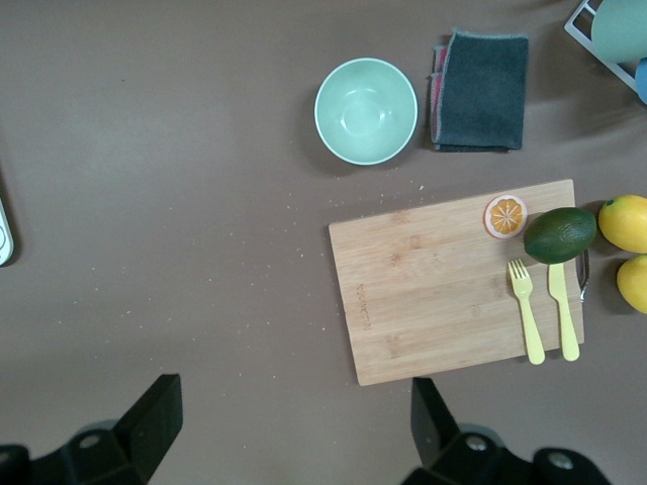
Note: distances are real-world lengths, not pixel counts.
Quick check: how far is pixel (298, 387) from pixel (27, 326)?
15.5 inches

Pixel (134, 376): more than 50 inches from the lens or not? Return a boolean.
false

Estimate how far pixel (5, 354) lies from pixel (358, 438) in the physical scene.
20.8 inches

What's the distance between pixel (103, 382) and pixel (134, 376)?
1.9 inches

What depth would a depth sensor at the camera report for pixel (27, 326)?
21.6 inches

